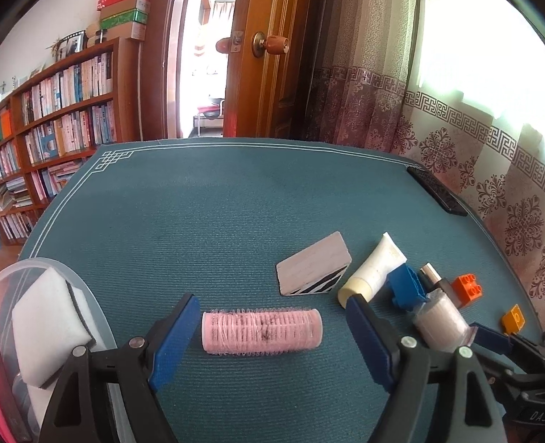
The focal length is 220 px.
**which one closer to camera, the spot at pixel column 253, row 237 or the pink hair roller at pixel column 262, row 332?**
The pink hair roller at pixel column 262, row 332, I think.

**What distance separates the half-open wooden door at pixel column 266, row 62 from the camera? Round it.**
49 centimeters or so.

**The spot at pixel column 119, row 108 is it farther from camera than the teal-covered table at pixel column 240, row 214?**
yes

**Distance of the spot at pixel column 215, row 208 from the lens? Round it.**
23 centimeters or so.

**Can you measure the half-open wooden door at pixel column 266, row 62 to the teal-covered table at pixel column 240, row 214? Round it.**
Estimated: 50 centimeters.

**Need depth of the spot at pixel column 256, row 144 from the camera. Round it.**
39 centimeters.

